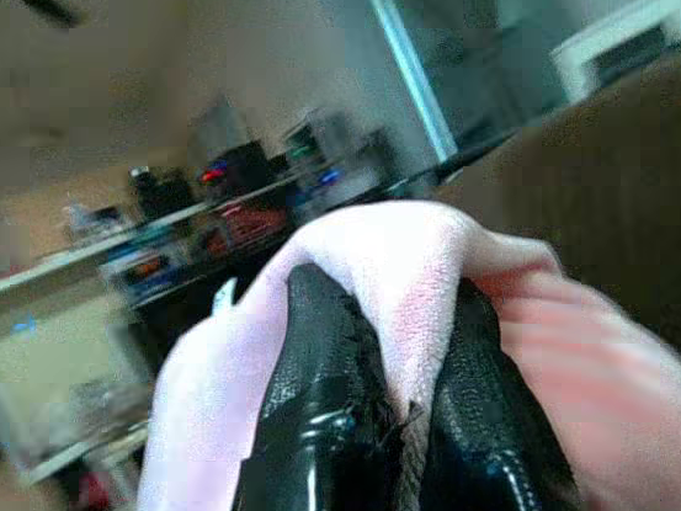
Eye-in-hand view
What depth would a depth sensor at the camera report for the spot at pixel (x=654, y=448)? Answer in cm. No need to be exact. Reply in plain English.
The spot at pixel (x=654, y=448) sits about 8 cm away.

Give me the range from the camera to the spot at pixel (x=639, y=424). Answer in cm. No need to be exact. Reply in plain English.
It's about 9 cm away.

Which one is closer to the lens, the spot at pixel (x=491, y=169) or the spot at pixel (x=434, y=278), in this image? Reply in plain English.
The spot at pixel (x=434, y=278) is the nearer one.

The spot at pixel (x=480, y=262): how much farther than the spot at pixel (x=282, y=368)? Answer in cm. No need to be exact. Reply in plain English.
2 cm behind.

Measure the straight-line distance from the spot at pixel (x=491, y=169) to the spot at pixel (x=282, y=368). Answer in cm. No need to be exact. Reply in plain English.
Roughly 79 cm in a straight line.

Distance from camera to the spot at pixel (x=235, y=373): does it exceed 6 cm? True or false?
True.

